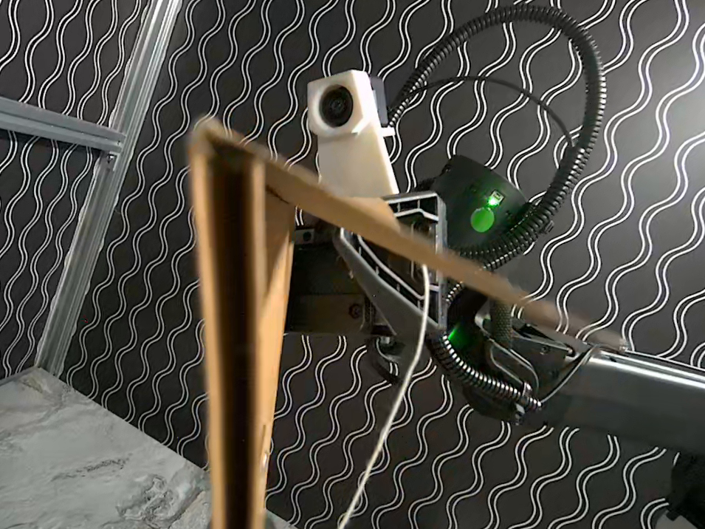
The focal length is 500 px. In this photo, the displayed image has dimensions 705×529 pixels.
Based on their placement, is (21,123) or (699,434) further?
(21,123)

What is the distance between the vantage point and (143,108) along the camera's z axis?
0.794 meters

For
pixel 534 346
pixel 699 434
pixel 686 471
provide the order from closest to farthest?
pixel 534 346 < pixel 699 434 < pixel 686 471

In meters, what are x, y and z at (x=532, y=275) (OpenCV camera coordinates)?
(0.230, 0.014, 0.733)

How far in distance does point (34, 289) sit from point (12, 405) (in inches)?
7.03

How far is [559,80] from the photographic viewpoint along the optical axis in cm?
70.8

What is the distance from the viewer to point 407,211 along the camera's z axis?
0.331 metres

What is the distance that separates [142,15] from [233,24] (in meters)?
0.152

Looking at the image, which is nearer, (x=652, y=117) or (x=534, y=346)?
(x=534, y=346)

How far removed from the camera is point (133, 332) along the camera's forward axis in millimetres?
831

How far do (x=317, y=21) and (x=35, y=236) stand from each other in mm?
533

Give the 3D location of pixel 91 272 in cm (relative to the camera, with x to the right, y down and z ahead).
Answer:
(-48.1, 1.2, 83.0)

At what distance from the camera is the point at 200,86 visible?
782mm

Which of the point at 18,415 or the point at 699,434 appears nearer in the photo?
the point at 699,434

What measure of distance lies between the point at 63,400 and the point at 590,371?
0.741 m

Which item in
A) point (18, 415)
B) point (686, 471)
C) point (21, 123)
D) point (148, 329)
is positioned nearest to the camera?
point (686, 471)

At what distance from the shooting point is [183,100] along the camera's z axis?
0.788 metres

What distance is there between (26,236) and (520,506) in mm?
817

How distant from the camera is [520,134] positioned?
0.720 meters

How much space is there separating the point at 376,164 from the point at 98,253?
27.40 inches

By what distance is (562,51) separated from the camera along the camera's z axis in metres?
0.704

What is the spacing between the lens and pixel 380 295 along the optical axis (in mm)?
288

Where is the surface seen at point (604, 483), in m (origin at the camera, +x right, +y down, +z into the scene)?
(0.323, 0.275, 0.751)
